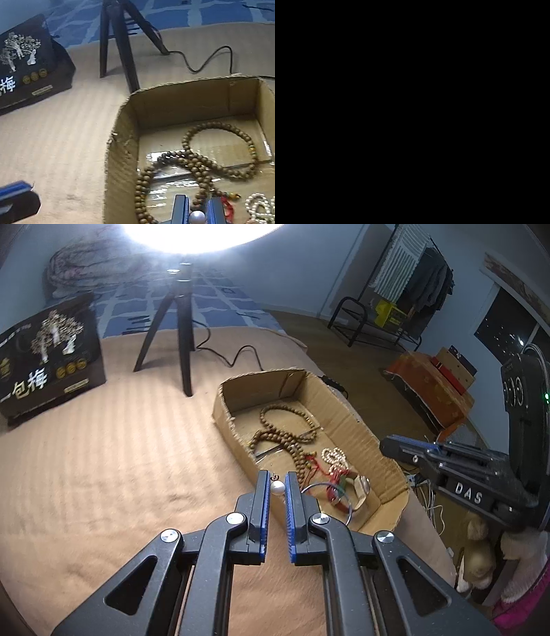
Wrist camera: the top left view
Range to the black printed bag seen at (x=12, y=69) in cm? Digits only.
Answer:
45.6
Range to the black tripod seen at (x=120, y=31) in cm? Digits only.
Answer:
36.1
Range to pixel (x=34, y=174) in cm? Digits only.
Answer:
35.0
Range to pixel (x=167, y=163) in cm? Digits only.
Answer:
28.2
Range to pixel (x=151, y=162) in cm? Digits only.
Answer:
29.3
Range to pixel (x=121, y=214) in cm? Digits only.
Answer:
22.3
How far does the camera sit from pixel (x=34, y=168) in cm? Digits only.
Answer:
35.9
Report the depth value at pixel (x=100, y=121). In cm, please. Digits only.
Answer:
38.7
